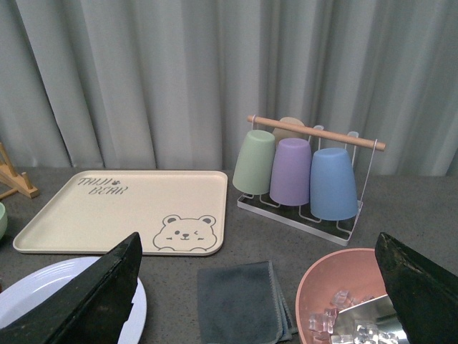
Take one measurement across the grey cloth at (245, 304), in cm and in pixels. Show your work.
True size: about 12.3 cm
Opposite edges: (198, 311), (285, 300)
Size in the image = sqrt((285 - 198)^2 + (311 - 300)^2) = 88 px
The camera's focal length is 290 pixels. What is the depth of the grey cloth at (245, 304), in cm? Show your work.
Depth = focal length * true size / size in the image = 290 * 12.3 / 88 = 40.5 cm
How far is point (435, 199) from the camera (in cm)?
62.7
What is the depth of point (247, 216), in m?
0.586
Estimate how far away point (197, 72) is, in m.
0.622
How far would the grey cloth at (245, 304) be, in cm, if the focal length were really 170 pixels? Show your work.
Depth = focal length * true size / size in the image = 170 * 12.3 / 88 = 23.8 cm
